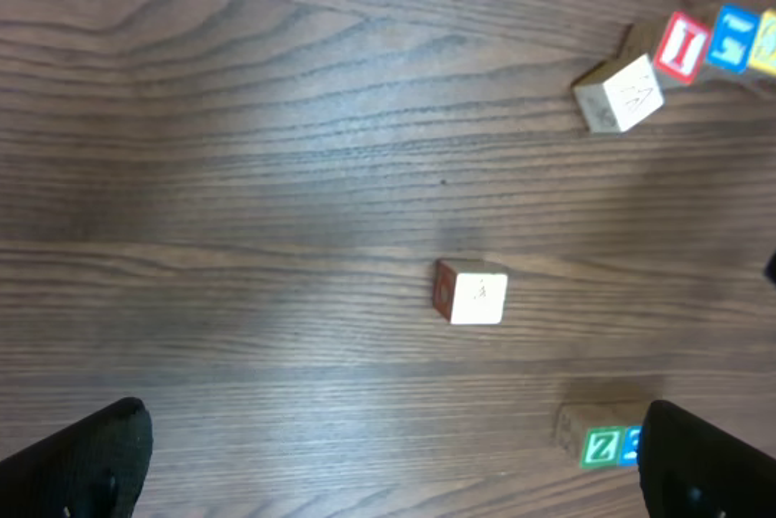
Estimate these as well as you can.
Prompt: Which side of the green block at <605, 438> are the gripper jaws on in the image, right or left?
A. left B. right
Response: A.

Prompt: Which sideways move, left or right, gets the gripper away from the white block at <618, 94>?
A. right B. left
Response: B.

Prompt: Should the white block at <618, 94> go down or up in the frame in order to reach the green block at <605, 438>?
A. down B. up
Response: A.

